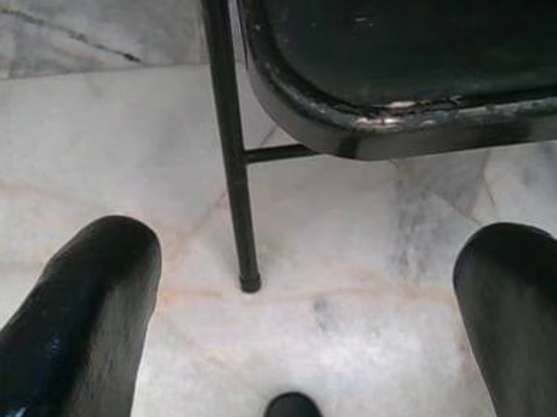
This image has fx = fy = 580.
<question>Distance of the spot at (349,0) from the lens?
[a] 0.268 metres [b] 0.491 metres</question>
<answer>a</answer>
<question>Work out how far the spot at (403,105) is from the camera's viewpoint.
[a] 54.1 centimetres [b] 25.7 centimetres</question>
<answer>b</answer>
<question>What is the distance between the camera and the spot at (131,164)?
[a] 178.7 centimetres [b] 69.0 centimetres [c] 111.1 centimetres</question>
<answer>b</answer>
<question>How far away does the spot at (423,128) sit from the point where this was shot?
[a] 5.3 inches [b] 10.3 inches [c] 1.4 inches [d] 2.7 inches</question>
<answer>b</answer>
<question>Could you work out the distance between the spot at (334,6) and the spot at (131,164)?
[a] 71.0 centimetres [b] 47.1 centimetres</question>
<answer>b</answer>
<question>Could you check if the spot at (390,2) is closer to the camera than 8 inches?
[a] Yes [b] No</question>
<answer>b</answer>
